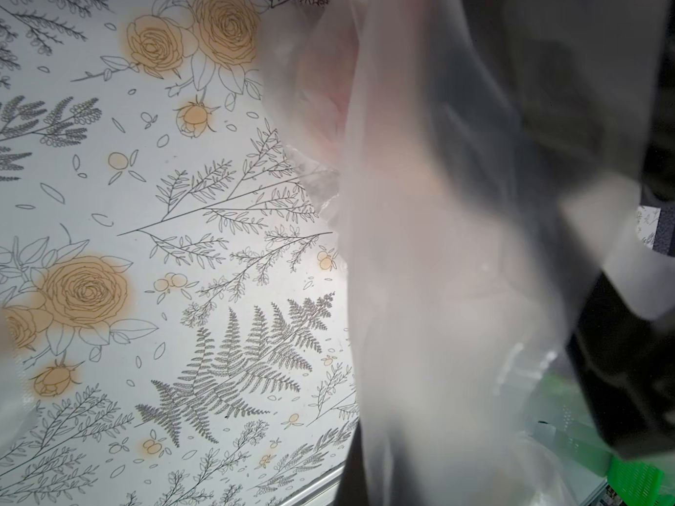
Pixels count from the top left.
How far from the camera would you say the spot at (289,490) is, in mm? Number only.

340

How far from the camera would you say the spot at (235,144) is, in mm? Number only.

223

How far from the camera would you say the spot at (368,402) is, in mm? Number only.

87

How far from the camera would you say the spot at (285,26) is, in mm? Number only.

212

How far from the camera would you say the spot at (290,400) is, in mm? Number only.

307

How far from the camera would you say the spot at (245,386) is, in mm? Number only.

284

